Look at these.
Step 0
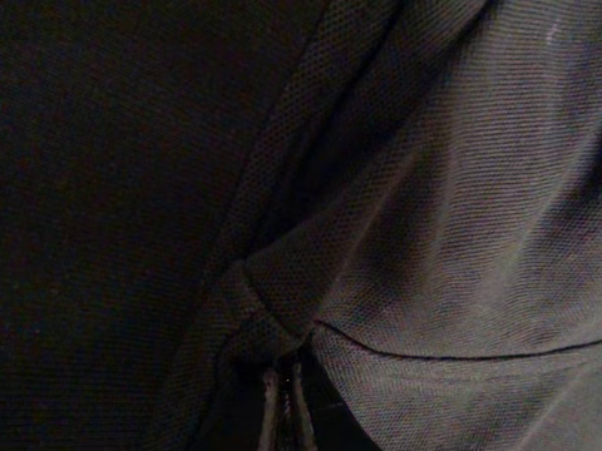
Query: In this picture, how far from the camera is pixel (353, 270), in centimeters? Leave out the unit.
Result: 10.0
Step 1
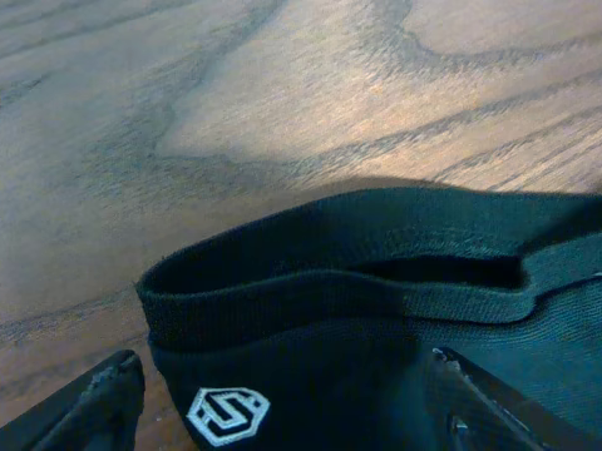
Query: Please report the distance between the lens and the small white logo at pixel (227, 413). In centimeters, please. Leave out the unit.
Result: 9.3
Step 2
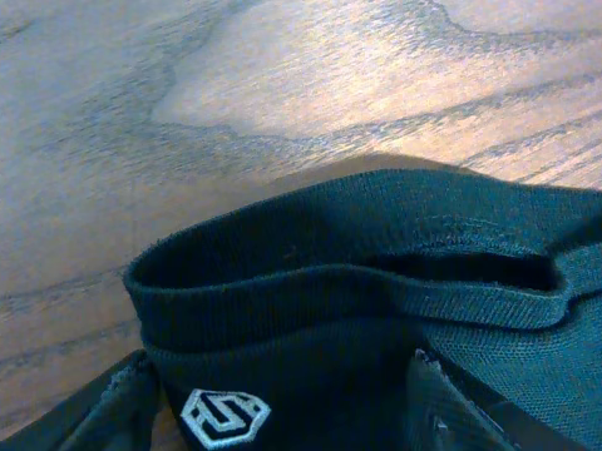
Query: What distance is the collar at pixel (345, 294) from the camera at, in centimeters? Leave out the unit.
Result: 9.6
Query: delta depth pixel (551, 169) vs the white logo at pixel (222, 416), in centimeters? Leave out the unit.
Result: 3.3
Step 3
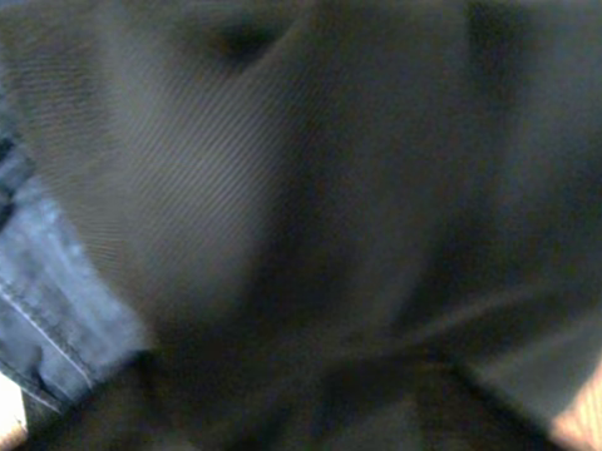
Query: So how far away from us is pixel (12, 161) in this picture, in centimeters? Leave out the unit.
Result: 11.8
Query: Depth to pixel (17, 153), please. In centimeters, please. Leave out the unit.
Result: 11.8
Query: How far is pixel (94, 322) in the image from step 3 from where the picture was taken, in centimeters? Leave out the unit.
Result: 14.3
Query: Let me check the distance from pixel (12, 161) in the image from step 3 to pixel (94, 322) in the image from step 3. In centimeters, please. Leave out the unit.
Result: 6.1
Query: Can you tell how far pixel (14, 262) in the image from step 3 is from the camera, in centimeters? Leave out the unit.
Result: 13.3
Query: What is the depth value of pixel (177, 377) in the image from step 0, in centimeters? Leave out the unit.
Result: 9.0
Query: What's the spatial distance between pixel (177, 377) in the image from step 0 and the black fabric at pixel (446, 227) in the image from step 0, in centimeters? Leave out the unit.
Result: 7.4
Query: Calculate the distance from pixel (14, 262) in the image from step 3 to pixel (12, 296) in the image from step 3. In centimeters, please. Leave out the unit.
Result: 1.3
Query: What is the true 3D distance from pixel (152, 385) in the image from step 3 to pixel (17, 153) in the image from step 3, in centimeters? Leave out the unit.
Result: 8.4
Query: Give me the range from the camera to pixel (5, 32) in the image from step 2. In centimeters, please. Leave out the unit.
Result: 10.9
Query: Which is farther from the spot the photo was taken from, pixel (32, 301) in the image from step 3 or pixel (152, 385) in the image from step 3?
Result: pixel (32, 301) in the image from step 3
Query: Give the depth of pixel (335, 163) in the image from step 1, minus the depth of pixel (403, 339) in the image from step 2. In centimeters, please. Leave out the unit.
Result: 2.8
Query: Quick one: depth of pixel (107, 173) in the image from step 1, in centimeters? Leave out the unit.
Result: 12.1
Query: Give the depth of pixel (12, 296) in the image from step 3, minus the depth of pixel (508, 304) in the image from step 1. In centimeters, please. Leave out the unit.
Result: 2.8
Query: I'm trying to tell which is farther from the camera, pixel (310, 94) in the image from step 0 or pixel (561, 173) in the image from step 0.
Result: pixel (561, 173) in the image from step 0
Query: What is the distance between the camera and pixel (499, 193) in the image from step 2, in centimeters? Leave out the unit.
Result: 11.3
